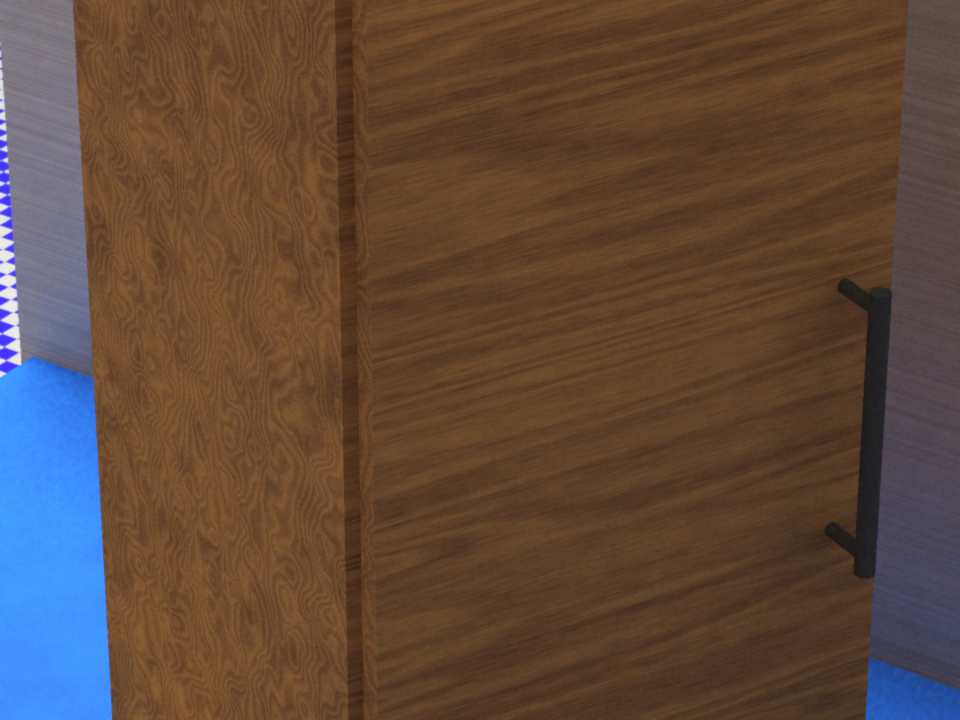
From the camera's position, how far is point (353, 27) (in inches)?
66.29

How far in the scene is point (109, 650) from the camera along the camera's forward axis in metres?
2.127

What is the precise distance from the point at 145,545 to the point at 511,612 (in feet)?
0.859

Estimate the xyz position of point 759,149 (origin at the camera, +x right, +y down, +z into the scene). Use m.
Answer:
(0.132, -0.099, 1.818)

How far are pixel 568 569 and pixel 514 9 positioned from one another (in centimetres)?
30.5

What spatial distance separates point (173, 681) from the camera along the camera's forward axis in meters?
2.052

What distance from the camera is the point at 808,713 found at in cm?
200.1

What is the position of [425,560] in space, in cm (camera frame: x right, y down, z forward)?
(-2.6, 9.5, 182.0)

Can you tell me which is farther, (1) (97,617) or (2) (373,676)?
(1) (97,617)

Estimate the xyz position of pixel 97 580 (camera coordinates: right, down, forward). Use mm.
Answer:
(-238, 137, 2394)

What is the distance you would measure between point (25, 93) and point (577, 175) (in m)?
0.854

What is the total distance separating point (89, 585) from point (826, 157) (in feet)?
2.371

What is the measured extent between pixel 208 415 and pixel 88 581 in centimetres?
50.0

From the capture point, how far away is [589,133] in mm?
1761

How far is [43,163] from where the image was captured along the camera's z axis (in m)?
2.561

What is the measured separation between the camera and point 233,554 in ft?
6.345

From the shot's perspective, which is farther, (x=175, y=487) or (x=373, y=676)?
(x=175, y=487)

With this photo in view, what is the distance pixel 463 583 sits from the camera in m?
1.839

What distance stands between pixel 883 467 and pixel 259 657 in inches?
18.78

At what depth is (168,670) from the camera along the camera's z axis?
2055 millimetres

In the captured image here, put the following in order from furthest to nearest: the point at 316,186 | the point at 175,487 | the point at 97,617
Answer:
1. the point at 97,617
2. the point at 175,487
3. the point at 316,186

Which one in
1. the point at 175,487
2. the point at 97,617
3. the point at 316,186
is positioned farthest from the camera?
the point at 97,617
